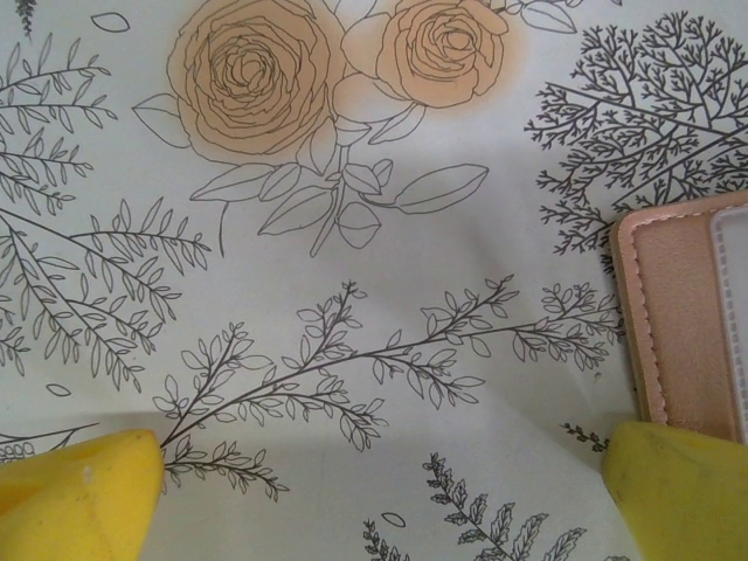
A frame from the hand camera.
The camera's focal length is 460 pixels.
[INFO] the wallet offset from gripper (L/R) (centimeters): 5.7 right
[INFO] wrist image vertical delta from the tool axis to the wallet (centimeters): 3.8 up
[INFO] axial distance tip to the wallet (centimeters): 1.2
